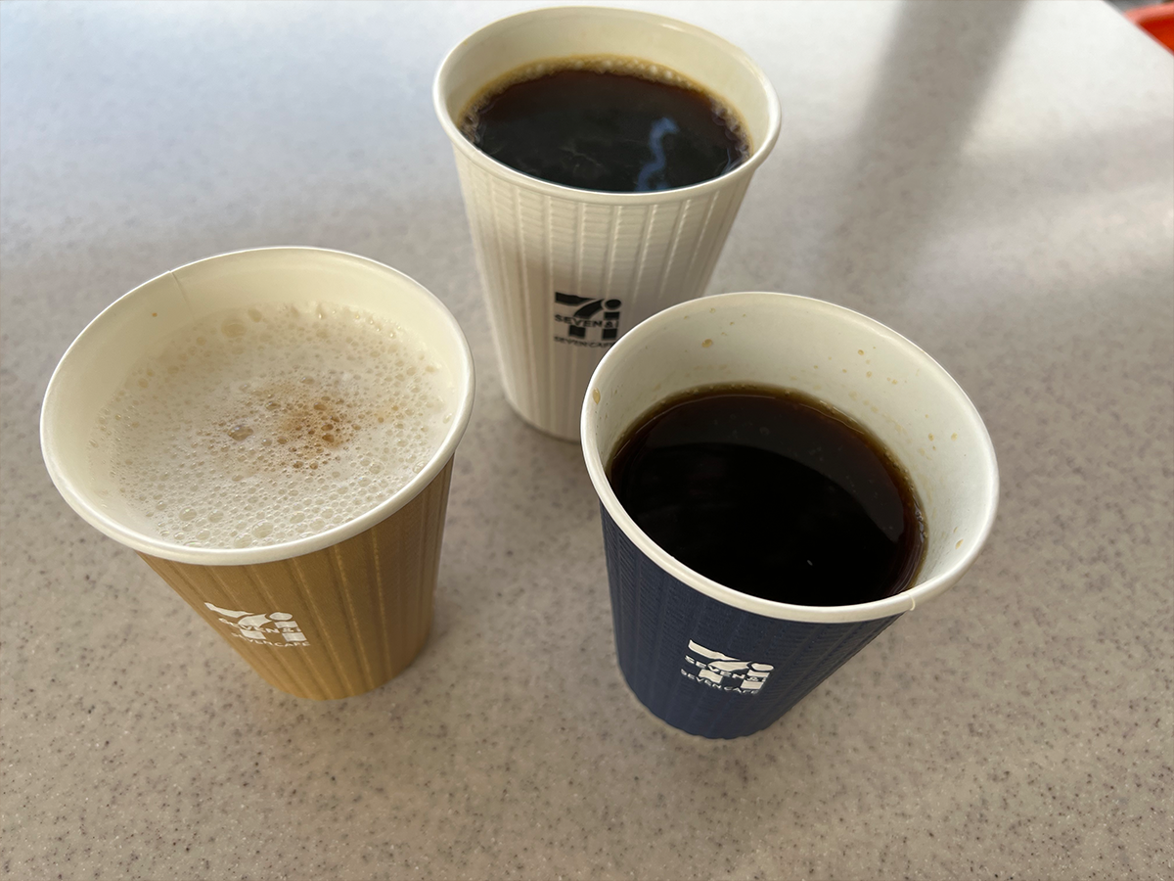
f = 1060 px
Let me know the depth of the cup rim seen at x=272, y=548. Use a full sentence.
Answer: From the viewpoint of this photo, the cup rim seen at x=272, y=548 is 6.9 in away.
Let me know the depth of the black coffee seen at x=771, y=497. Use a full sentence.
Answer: From the viewpoint of this photo, the black coffee seen at x=771, y=497 is 8.7 in away.
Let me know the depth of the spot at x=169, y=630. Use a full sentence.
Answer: From the viewpoint of this photo, the spot at x=169, y=630 is 9.7 in away.
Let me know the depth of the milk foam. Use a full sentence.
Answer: From the viewpoint of this photo, the milk foam is 8.4 in away.
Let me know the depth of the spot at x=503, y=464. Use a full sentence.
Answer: From the viewpoint of this photo, the spot at x=503, y=464 is 11.3 in away.
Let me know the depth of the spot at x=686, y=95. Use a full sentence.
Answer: From the viewpoint of this photo, the spot at x=686, y=95 is 10.4 in away.
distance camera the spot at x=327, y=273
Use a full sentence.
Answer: The z-distance from the camera to the spot at x=327, y=273 is 8.7 in.
